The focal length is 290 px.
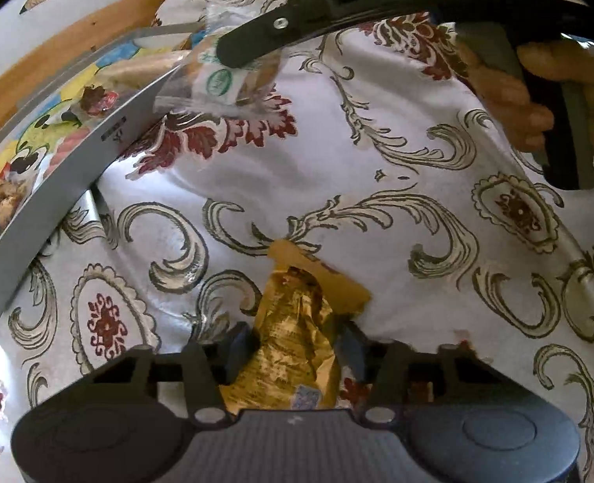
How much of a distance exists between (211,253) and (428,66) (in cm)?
25.1

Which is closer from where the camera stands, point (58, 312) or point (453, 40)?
point (58, 312)

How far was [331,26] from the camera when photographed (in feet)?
0.29

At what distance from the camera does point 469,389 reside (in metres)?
0.06

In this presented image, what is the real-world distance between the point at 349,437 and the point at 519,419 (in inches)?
1.61

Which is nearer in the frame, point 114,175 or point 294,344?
point 294,344

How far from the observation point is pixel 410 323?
14.0cm

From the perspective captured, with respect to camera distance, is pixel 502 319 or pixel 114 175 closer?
pixel 502 319

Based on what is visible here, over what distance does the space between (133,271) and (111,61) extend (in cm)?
36.1

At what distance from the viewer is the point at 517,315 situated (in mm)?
124

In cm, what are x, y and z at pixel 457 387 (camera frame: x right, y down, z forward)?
(4.2, 3.7, 6.1)

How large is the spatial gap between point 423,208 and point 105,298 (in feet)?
0.67

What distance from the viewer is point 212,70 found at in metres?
0.12

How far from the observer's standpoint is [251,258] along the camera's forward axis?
16.4cm

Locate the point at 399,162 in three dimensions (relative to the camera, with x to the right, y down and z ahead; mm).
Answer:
(78, -61, 208)

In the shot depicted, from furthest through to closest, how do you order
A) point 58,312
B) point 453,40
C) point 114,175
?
point 453,40
point 114,175
point 58,312

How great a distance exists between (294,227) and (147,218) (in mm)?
93

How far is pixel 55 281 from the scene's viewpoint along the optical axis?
0.483ft

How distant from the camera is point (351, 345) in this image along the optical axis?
0.362 ft

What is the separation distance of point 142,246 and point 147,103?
113 mm

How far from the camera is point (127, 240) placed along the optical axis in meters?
0.15

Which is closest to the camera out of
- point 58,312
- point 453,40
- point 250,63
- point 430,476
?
point 430,476

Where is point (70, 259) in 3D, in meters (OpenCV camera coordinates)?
(-0.149, 0.009, 0.148)
